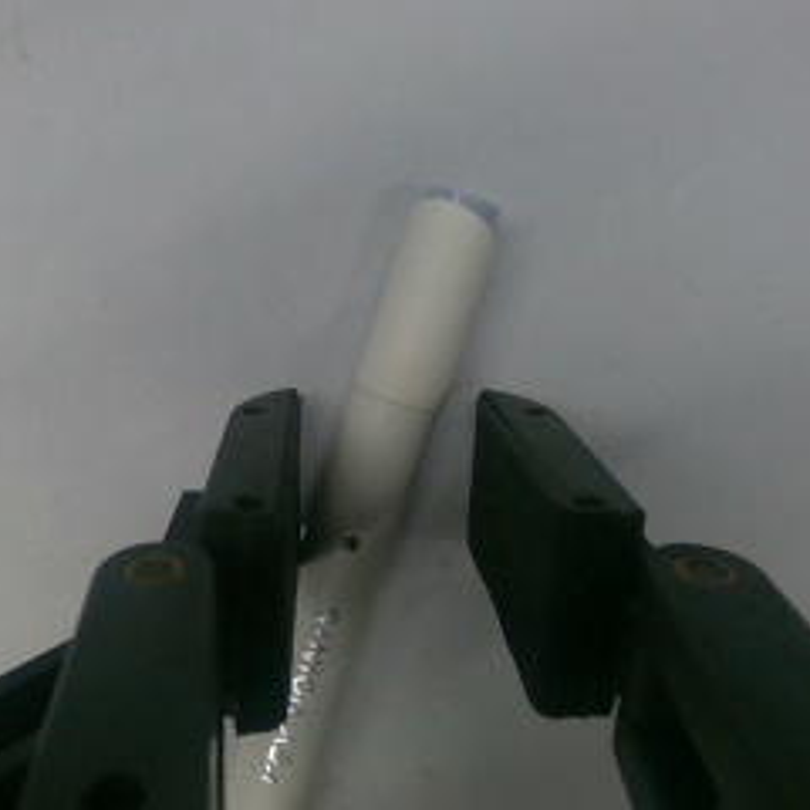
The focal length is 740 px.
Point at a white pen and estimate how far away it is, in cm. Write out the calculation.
Location: (437, 278)
Opposite edges: (323, 493), (399, 518)
Size in the image = √((399 - 323)² + (518 - 493)²) = 80 px
True size ≈ 1.0 cm
Distance = focal length · true size / size in the image = 740 · 1.0 / 80 = 9.2 cm
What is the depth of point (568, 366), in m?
0.105
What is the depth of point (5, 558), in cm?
11.4
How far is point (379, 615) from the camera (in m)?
0.113
